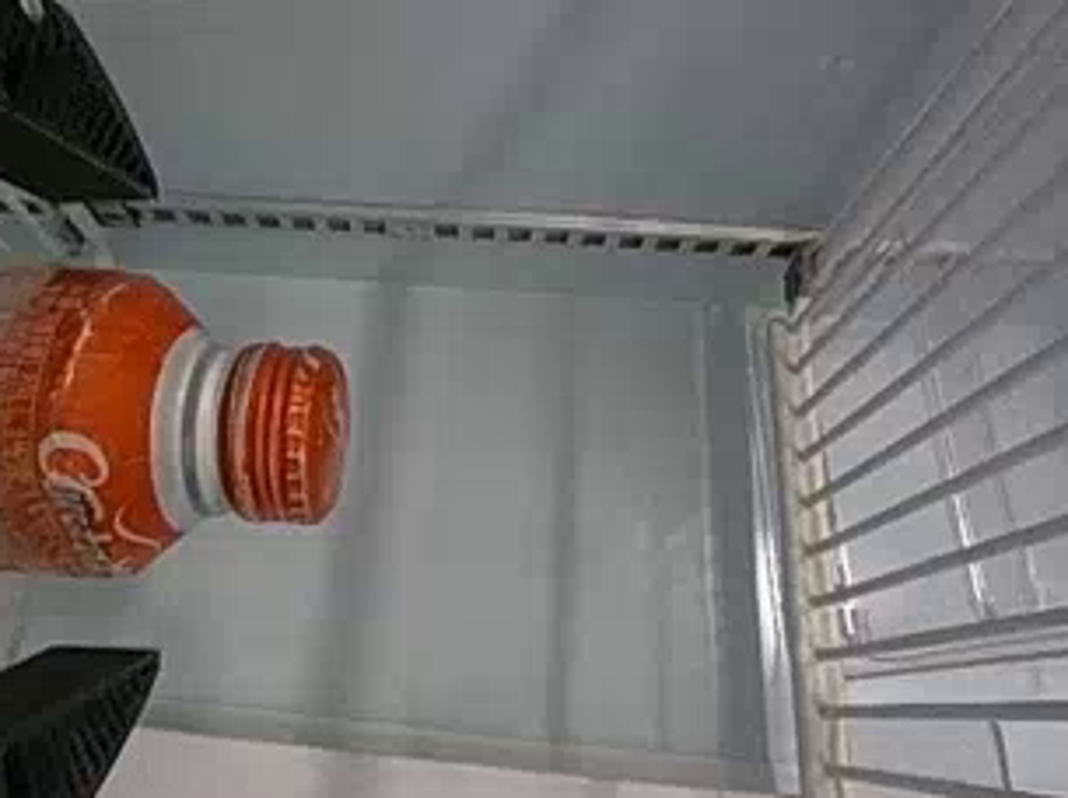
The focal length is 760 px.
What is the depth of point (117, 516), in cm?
14.4
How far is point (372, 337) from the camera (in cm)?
32.1
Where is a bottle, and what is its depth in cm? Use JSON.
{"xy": [36, 425], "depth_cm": 13.4}
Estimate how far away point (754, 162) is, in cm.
24.8
